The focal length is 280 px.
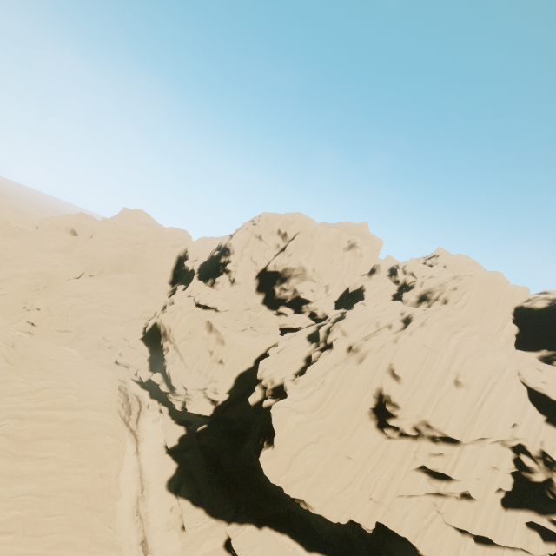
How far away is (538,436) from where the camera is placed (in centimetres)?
2719

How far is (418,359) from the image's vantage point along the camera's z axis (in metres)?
29.7

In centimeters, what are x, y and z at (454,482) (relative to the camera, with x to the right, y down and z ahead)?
(1708, 1977, 2686)

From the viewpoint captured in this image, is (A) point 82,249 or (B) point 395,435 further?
(A) point 82,249

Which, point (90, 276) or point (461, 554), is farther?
point (90, 276)

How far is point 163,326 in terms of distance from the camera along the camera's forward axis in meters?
47.0

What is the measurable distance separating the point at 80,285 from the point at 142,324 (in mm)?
13781

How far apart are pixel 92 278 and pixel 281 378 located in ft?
168

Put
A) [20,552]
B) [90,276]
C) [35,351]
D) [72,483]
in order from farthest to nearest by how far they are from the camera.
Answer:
1. [90,276]
2. [35,351]
3. [72,483]
4. [20,552]

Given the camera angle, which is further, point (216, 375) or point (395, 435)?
point (216, 375)

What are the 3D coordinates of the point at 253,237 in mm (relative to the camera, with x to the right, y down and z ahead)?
(-4303, -7020, 48312)

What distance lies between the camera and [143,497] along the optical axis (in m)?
35.4

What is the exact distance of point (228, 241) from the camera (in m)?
48.6

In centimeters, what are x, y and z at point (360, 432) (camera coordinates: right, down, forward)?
(865, 1624, 2928)

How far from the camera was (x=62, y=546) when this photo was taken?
21422mm

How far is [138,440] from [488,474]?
1724 inches

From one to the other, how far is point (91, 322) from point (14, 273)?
51.6 ft

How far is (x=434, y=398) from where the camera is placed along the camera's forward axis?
27.3 metres

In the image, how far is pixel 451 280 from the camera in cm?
4162

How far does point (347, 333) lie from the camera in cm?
3753

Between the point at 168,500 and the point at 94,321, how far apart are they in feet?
108

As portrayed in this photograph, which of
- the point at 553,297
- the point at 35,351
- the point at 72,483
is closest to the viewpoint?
the point at 72,483

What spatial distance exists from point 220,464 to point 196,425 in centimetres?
1084
